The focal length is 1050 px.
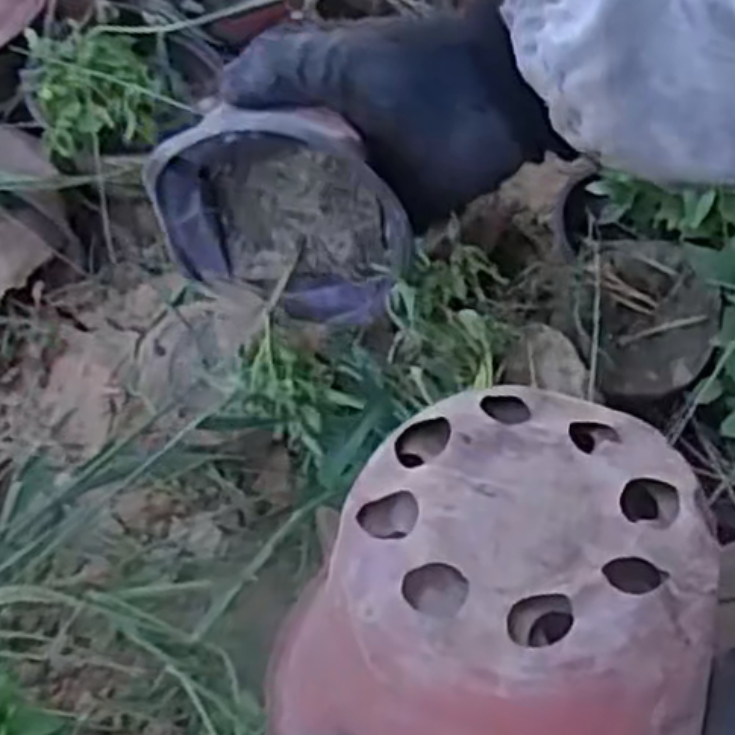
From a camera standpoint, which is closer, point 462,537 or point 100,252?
point 462,537

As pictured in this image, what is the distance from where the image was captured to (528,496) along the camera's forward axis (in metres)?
0.201

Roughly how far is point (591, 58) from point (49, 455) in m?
0.363

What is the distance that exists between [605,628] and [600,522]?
0.083 feet

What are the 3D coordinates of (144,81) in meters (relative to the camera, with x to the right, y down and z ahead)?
(-0.118, -0.154, 0.593)

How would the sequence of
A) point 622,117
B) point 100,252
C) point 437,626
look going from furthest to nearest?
1. point 100,252
2. point 622,117
3. point 437,626

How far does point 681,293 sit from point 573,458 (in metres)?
0.288

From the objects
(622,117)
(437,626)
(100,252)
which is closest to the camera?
(437,626)

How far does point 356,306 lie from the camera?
453 millimetres

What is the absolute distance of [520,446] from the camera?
210 mm

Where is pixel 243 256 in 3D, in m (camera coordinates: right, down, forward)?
(-0.051, -0.046, 0.455)

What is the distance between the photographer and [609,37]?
34.9 cm

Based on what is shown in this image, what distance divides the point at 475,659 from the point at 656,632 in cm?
3.3

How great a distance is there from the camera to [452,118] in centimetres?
40.3

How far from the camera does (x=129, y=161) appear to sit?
60.5cm

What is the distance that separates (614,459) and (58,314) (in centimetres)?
48.2

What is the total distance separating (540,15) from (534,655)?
25.3cm

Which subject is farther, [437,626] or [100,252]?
[100,252]

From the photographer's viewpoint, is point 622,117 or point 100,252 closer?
point 622,117

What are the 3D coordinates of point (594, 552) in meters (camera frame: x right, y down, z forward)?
(0.043, 0.035, 0.194)

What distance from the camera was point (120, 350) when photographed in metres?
0.615

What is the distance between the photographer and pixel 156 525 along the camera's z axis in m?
0.554

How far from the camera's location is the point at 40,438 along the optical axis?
58.9 centimetres
